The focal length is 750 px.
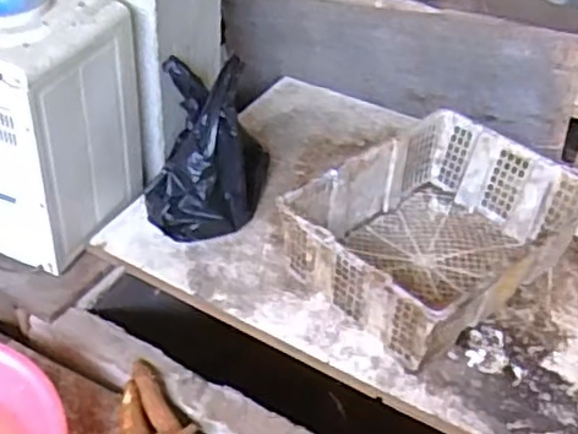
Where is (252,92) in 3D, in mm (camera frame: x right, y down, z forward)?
(-96, -327, 1975)

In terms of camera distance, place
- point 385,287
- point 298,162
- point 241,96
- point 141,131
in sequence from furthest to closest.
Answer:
1. point 241,96
2. point 298,162
3. point 141,131
4. point 385,287

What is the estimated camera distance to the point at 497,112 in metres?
1.741

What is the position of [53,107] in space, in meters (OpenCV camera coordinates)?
(-0.374, -0.175, 1.164)

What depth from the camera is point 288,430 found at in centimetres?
113.6

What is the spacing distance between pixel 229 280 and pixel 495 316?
1.516 ft

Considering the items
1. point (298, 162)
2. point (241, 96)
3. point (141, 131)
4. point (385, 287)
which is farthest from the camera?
point (241, 96)

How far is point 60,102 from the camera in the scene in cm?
117.8

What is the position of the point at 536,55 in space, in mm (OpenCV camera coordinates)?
(511, -334, 1620)

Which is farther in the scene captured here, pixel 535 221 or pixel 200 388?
pixel 535 221

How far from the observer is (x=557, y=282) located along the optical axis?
1.420m

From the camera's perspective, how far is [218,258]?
4.548 ft

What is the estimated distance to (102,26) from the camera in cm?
122.2

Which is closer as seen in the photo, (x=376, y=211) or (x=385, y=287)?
(x=385, y=287)

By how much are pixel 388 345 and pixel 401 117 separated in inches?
29.34

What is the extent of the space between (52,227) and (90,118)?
7.99 inches

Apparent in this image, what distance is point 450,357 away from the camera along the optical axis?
1.246 m

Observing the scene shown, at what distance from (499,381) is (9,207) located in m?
0.880

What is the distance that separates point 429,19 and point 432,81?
15.5 cm

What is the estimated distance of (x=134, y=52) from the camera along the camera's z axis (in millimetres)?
1353

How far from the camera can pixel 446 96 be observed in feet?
5.807

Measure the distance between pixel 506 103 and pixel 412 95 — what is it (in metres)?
0.218
